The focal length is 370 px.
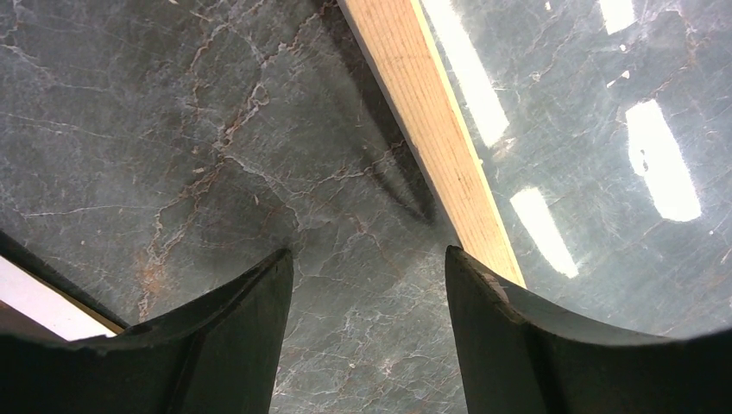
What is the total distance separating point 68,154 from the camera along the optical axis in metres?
0.118

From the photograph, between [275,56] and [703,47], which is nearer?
[275,56]

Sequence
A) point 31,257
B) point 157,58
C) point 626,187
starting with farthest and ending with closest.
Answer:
point 626,187 → point 31,257 → point 157,58

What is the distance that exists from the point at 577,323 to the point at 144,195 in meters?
0.135

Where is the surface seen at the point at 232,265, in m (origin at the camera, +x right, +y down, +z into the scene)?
(-0.056, 0.023, 0.149)

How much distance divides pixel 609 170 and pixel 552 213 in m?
0.029

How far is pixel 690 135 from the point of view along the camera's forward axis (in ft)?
0.508

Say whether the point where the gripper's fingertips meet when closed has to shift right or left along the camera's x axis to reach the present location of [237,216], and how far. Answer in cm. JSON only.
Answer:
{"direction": "left", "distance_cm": 4.8}

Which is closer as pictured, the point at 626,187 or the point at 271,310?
the point at 271,310

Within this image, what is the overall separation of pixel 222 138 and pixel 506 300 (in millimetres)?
100

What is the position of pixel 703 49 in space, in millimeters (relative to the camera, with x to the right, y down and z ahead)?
(122, -58, 136)

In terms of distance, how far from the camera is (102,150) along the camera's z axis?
0.119 m

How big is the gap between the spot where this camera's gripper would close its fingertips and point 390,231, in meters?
0.014

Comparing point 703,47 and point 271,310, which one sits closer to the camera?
point 271,310

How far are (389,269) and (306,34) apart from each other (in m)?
0.099

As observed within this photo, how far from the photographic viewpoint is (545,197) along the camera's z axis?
158 millimetres

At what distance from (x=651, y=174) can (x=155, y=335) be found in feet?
0.626

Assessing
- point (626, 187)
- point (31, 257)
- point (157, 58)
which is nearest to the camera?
point (157, 58)

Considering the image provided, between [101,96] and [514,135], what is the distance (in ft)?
0.454

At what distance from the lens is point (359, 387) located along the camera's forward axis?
20.3cm

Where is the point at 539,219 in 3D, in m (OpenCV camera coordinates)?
(0.074, 0.005, 0.164)

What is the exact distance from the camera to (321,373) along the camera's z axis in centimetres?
19.1

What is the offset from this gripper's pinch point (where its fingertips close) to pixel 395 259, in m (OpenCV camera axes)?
(0.012, 0.004, 0.013)

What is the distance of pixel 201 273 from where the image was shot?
0.149m

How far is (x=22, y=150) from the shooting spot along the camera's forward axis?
11.5 cm

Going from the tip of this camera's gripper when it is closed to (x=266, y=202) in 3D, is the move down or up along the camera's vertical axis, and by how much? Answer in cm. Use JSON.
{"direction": "up", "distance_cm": 2.1}

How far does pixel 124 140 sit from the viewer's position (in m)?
0.118
